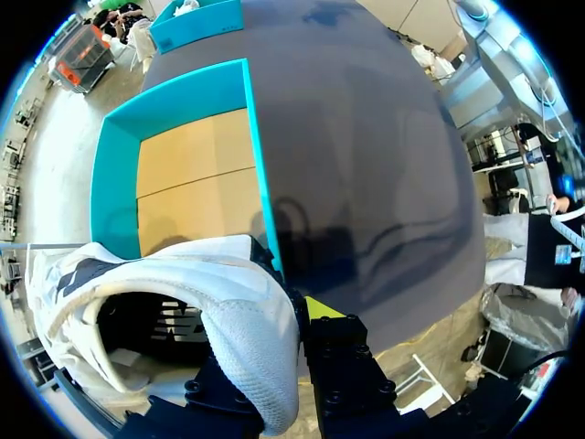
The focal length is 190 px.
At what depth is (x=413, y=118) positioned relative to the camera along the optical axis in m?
0.390

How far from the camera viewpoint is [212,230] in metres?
0.329

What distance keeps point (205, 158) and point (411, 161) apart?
456 mm

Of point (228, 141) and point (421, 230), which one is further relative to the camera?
point (421, 230)

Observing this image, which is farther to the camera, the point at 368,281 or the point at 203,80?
the point at 368,281

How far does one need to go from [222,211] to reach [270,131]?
0.605ft

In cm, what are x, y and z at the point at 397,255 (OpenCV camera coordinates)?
(22.2, 6.7, 35.8)

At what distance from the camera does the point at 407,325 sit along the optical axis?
1.151 ft

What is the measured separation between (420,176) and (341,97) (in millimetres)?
267

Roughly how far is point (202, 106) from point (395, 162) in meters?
0.425

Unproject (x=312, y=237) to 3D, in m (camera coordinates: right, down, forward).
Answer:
(0.038, 0.024, 0.347)

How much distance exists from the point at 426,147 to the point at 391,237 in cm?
27.1

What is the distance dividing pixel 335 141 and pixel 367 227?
0.186 m

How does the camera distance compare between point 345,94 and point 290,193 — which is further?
point 345,94

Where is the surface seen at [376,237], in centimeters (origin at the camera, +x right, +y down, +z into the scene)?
(16.8, 2.7, 35.7)

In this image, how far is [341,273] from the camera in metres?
0.347

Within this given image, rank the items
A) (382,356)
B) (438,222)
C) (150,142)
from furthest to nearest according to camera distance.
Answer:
(382,356), (438,222), (150,142)

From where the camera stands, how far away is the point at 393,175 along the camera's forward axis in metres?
0.370

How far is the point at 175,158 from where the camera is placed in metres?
0.330

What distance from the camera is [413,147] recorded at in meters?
0.381

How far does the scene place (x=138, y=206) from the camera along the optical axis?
31.6 cm

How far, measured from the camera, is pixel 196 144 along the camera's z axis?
0.336 meters

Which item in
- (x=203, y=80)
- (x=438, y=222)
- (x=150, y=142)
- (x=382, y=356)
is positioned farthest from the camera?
(x=382, y=356)
